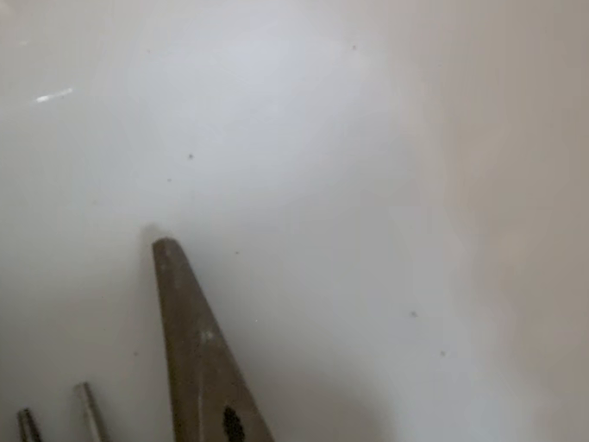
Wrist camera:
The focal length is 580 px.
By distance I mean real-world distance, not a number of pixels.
Give me the direct distance from the point at (328, 332) to the point at (11, 187). Answer: Straight line: 0.071 m.
What depth would a depth sensor at the camera report for the point at (66, 122)? Answer: The point at (66, 122) sits about 0.118 m away.
In this picture, how far from the camera is the point at (328, 332)? Answer: Estimated at 0.116 m.
